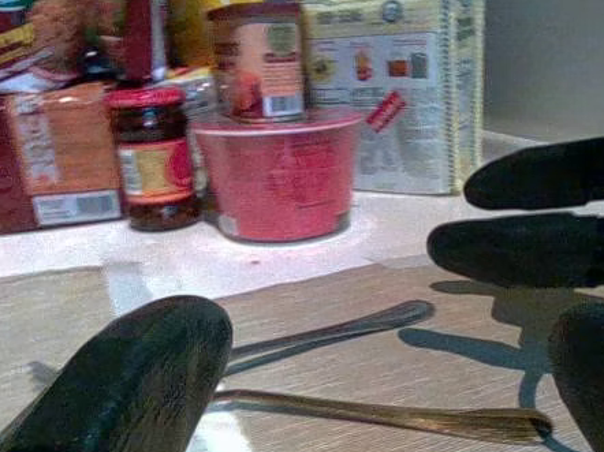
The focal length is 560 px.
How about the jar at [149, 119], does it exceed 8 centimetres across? no
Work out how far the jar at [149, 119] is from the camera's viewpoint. 0.406 metres
